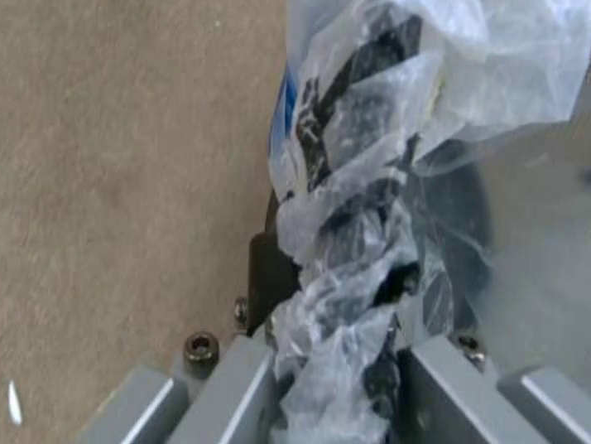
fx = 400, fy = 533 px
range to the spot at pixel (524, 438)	7.0 cm.
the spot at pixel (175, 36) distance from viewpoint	41.2 cm.
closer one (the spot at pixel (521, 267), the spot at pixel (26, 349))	The spot at pixel (521, 267).
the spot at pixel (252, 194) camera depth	43.4 cm.
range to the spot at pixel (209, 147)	41.7 cm.
